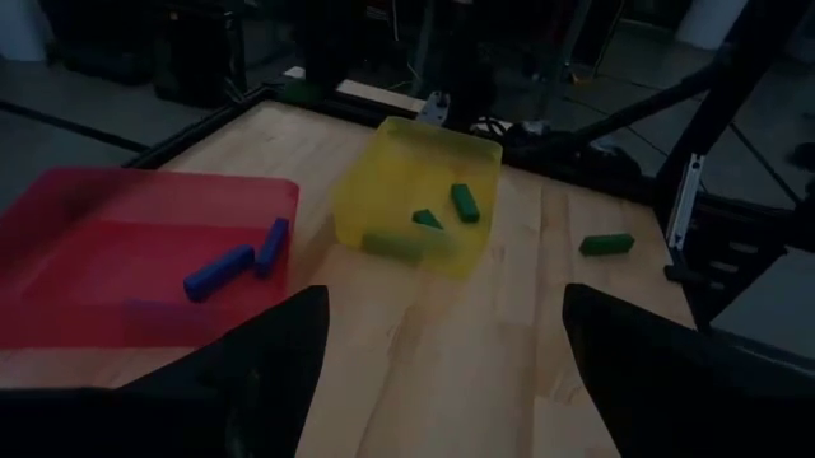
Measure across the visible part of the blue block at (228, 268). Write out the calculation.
Actual size ≈ 7.5 cm
Edges: (186, 294), (253, 253)
Size in the image = sqrt((253 - 186)^2 + (294 - 253)^2) = 79 px
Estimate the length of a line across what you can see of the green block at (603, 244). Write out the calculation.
Actual size ≈ 7.7 cm
Edges: (579, 247), (633, 242)
Size in the image = sqrt((633 - 579)^2 + (247 - 242)^2) = 54 px
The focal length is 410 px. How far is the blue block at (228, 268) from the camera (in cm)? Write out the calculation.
Depth = focal length * actual size / size in the image = 410 * 7.5 / 79 = 38.9 cm
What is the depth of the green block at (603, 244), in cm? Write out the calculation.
Depth = focal length * actual size / size in the image = 410 * 7.7 / 54 = 58.5 cm
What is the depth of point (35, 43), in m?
2.453
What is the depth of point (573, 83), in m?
3.645
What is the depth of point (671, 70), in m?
4.375
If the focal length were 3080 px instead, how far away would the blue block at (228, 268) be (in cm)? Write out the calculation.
Depth = focal length * actual size / size in the image = 3080 * 7.5 / 79 = 292.4 cm
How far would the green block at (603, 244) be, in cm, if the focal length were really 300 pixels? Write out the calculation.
Depth = focal length * actual size / size in the image = 300 * 7.7 / 54 = 42.8 cm
